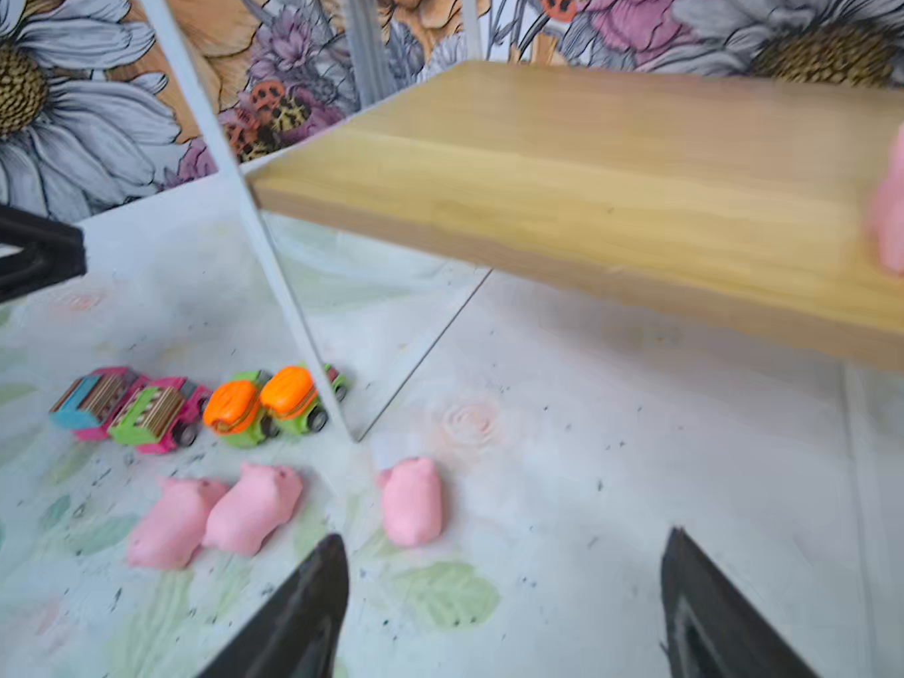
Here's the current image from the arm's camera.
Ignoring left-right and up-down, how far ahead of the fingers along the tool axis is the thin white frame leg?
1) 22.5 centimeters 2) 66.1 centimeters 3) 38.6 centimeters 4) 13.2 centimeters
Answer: 4)
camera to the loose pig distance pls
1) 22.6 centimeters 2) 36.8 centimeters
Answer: 1)
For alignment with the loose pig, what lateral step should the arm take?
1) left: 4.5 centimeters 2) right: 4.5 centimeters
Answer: 1)
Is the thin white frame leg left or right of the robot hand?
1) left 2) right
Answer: 1)
